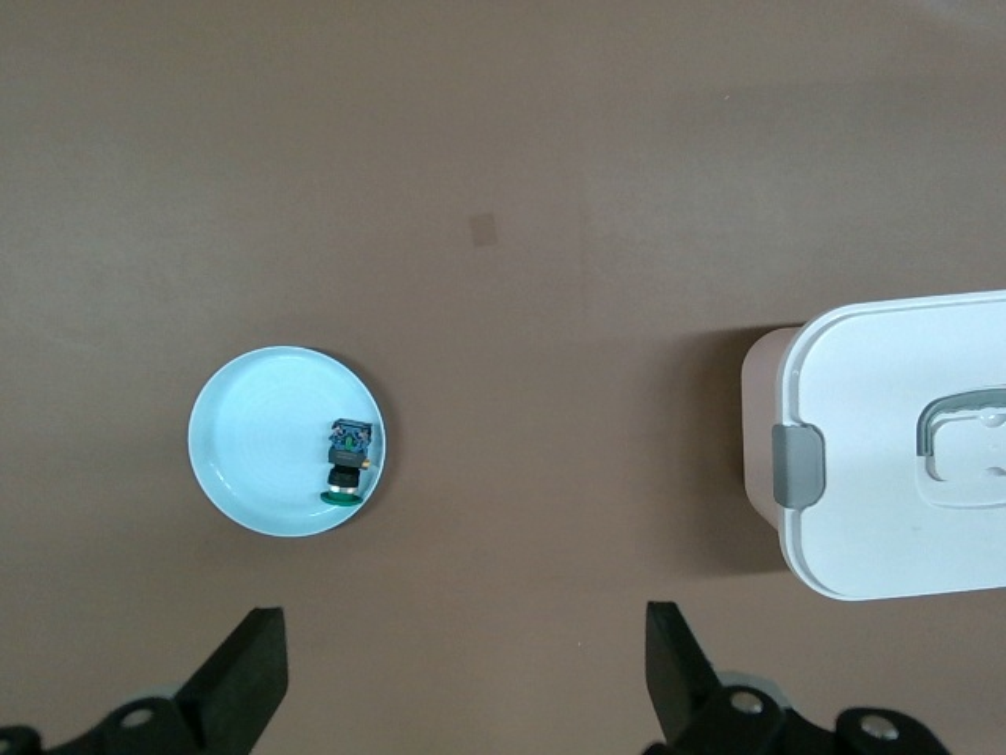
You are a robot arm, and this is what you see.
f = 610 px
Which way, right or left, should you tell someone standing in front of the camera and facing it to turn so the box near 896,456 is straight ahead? left
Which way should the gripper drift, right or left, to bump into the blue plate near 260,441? left
